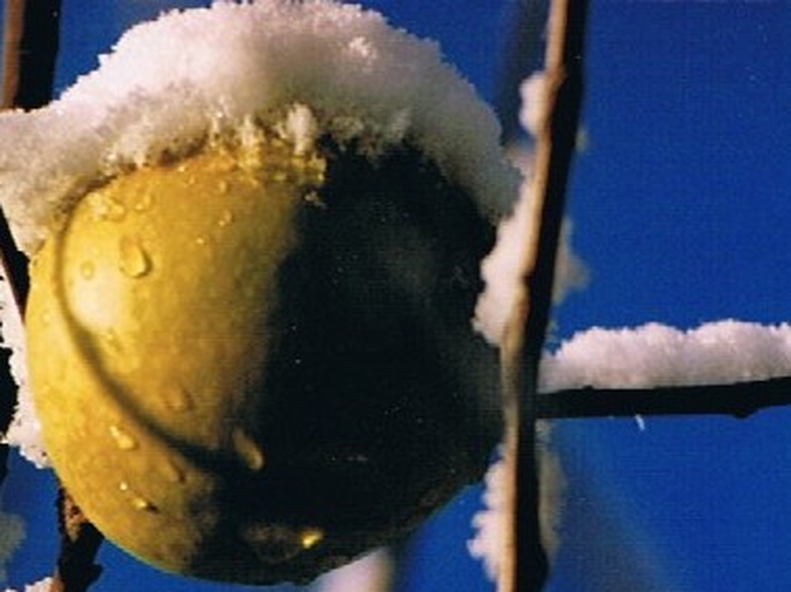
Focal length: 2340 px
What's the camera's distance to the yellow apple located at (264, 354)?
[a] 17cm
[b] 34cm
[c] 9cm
b
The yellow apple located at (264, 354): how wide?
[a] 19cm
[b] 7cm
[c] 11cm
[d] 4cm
b
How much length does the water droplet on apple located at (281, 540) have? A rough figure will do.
1cm
